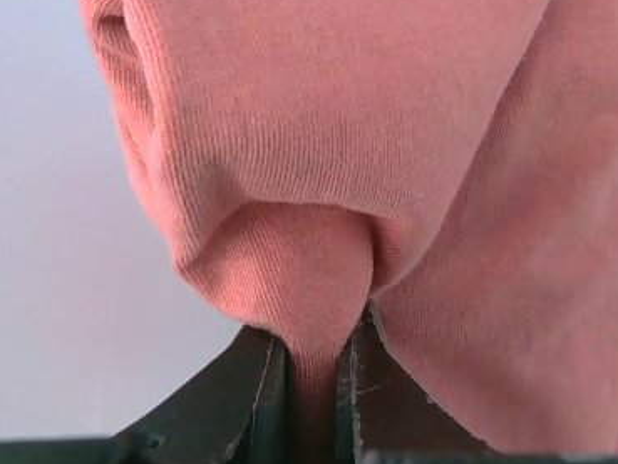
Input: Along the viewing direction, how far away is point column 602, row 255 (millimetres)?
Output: 143
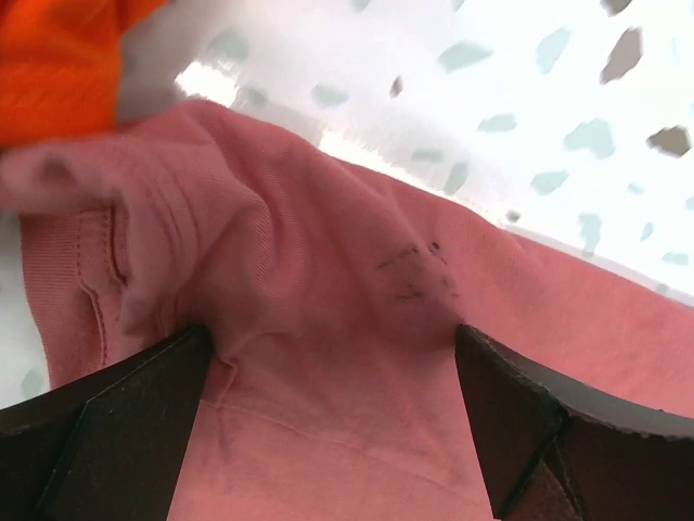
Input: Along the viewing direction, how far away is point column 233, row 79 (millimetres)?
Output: 131
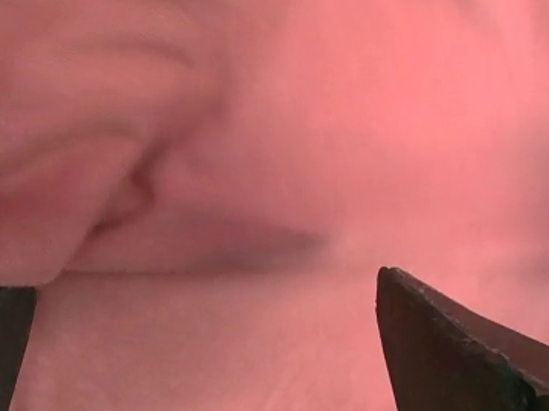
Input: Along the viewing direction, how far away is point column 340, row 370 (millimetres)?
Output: 204
